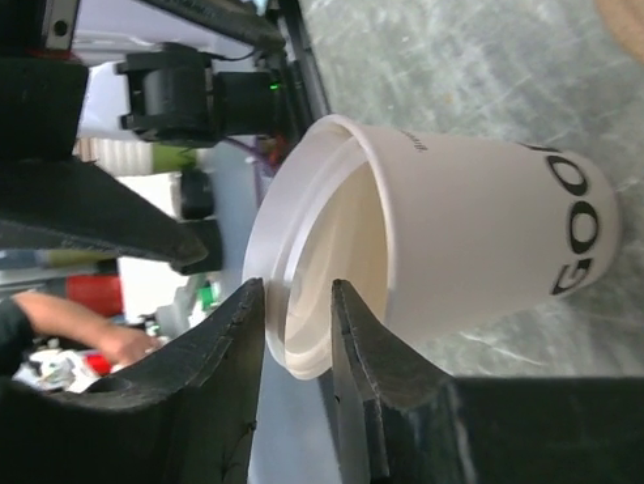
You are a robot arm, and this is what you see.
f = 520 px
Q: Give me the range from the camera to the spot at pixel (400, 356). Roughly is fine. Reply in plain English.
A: Its depth is about 9 cm.
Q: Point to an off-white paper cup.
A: (490, 243)
